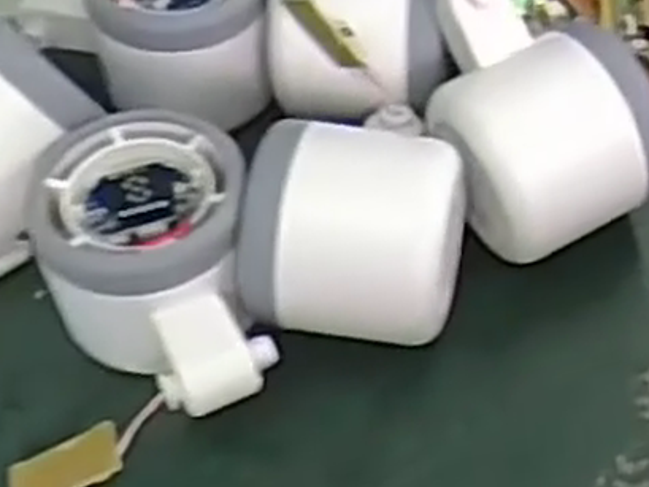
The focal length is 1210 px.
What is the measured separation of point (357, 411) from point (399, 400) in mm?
12

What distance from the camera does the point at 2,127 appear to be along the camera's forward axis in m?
0.348

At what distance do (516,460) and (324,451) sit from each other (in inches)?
2.08

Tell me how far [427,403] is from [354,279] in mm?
46

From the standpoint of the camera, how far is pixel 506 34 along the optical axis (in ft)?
1.157

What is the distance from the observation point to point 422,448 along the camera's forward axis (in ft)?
1.097

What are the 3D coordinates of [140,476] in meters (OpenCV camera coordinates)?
(-0.049, 0.062, 0.333)

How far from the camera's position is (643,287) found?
0.362 metres

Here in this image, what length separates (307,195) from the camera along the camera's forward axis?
32.1 cm

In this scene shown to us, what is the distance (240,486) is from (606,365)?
0.359 ft

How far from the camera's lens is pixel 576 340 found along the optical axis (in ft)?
1.156

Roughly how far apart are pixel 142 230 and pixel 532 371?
11.7 cm

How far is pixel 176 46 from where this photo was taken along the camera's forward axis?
38.5 cm

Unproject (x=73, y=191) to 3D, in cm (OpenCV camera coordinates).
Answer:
(-6.7, -1.4, 33.7)

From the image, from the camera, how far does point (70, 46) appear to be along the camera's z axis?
0.408 m

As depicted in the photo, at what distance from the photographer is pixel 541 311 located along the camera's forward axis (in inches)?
14.10

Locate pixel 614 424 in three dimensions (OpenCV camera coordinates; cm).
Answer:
(8.2, 5.1, 33.5)

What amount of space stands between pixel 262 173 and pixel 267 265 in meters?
0.025
